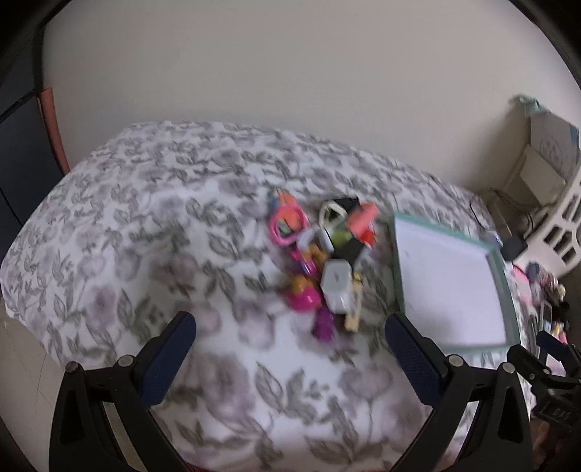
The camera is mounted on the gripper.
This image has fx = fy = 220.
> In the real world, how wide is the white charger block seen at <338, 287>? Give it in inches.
~1.3 inches
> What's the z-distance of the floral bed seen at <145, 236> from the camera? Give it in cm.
~29.6 centimeters
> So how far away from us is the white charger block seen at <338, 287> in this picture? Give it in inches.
~8.8 inches
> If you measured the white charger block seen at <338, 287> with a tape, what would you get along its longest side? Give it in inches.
~2.5 inches
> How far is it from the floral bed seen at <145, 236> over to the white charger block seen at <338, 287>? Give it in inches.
~11.4 inches
